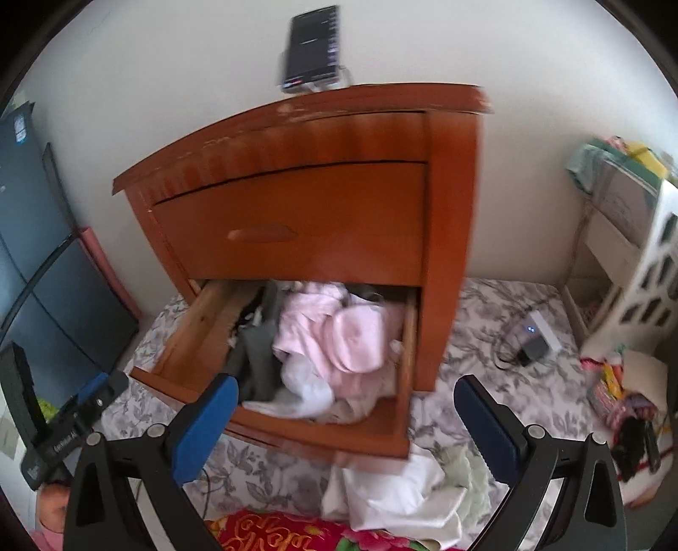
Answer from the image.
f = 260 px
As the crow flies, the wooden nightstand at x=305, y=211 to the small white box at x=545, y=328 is 55.4 centimetres.
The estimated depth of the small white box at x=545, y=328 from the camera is 45.6 centimetres.
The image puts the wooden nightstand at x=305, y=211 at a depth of 26.4 centimetres.
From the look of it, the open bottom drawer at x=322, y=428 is 20.3 centimetres from the camera.
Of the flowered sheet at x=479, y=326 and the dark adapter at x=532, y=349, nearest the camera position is the dark adapter.
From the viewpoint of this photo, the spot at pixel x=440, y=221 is 23.3 centimetres away.
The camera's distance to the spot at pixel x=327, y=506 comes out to 30.1 centimetres.
